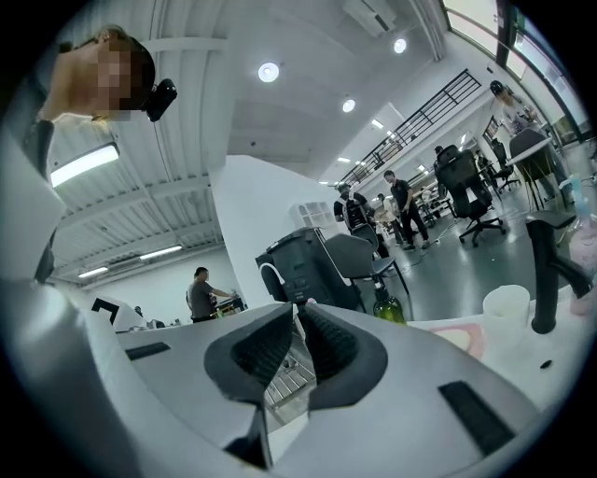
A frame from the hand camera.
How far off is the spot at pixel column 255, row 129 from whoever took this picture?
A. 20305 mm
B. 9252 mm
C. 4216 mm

C

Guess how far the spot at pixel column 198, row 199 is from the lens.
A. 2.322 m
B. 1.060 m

A

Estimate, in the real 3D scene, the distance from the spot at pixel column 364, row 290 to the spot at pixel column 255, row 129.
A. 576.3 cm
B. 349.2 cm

A

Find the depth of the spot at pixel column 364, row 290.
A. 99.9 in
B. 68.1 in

B

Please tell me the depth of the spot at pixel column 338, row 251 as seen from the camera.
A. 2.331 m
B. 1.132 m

B

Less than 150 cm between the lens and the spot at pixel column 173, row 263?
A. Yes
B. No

B

